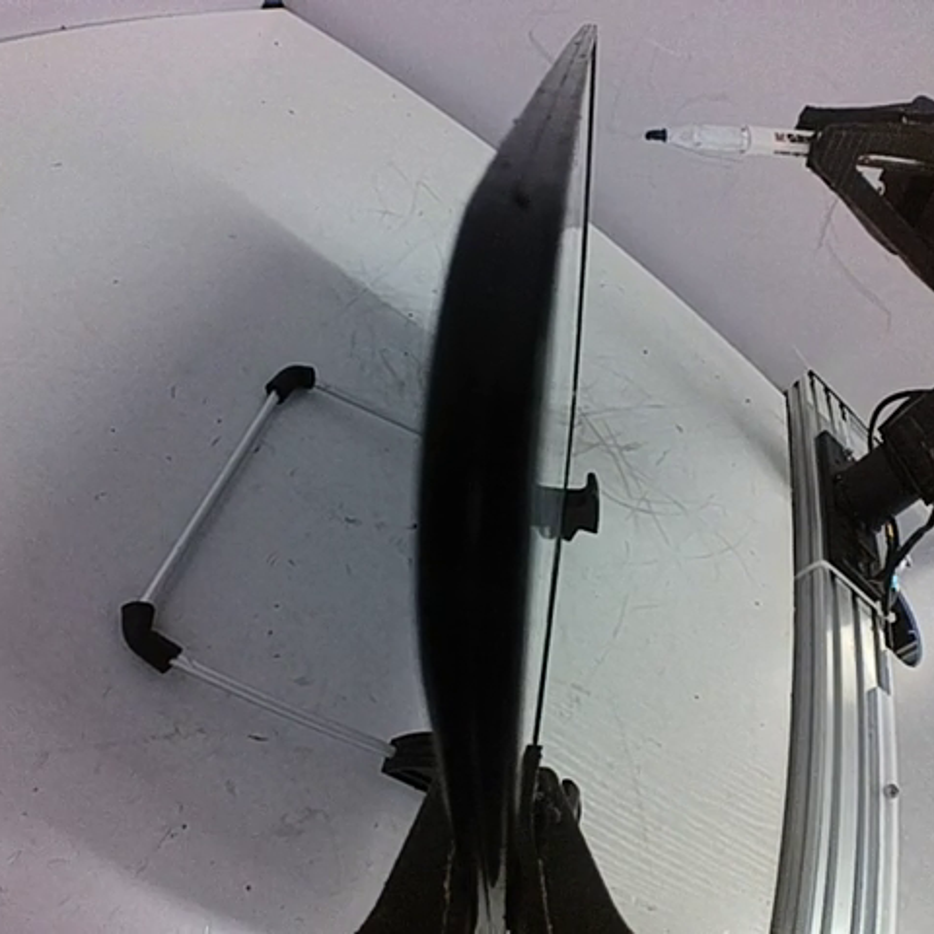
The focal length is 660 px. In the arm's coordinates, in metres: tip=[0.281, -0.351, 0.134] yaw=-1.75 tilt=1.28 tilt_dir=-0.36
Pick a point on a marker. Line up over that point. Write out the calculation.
Marker: pixel (713, 141)
Where the gripper would land: (280, 872)
Gap right in the image ≈ 0.041 m
Gap up in the image ≈ 0.183 m
Image right, in the arm's axes = (cos(yaw), sin(yaw)) = (cos(-1.75), sin(-1.75)) = (-0.178, -0.984)
Image up, in the arm's axes = (-sin(yaw), cos(yaw)) = (0.984, -0.178)
Move = gap right · image right + gap up · image up = 0.041 · (-0.178, -0.984) + 0.183 · (0.984, -0.178) = (0.173, -0.073) m
Goal = tip + move = (0.281, -0.351) + (0.173, -0.073) = (0.454, -0.424) m
Length of the move = √(0.173² + (-0.073)²) = 0.188 m
Lined up before the move (within 0.02 m)? 0.188 ≥ 0.02, so no
